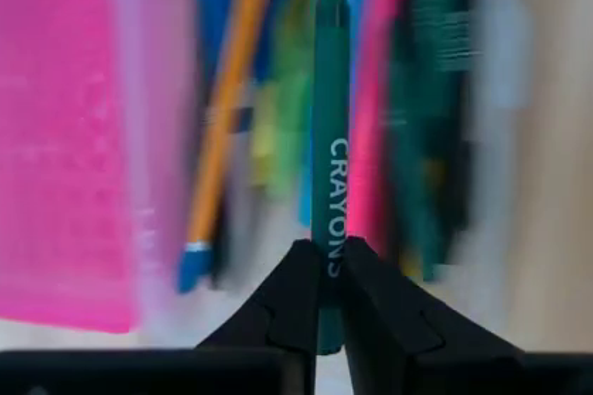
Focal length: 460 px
how far to the teal crayon at (330, 109) from the fingertips
Answer in centimeters. Leave out the unit.

3.7

